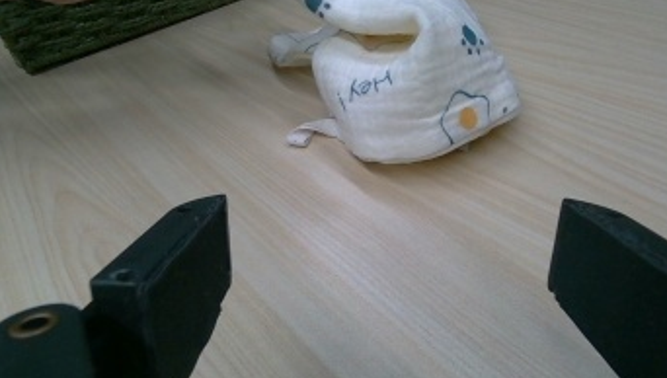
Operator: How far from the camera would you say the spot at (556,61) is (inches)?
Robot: 10.6 inches
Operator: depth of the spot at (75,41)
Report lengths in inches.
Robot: 13.0 inches
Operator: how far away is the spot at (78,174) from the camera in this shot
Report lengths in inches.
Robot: 9.2 inches
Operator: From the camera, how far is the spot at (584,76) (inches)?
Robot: 10.0 inches
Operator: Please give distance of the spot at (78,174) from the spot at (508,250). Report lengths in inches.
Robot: 8.8 inches
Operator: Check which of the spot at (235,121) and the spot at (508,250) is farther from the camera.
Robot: the spot at (235,121)
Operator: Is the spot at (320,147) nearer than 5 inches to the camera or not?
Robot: no
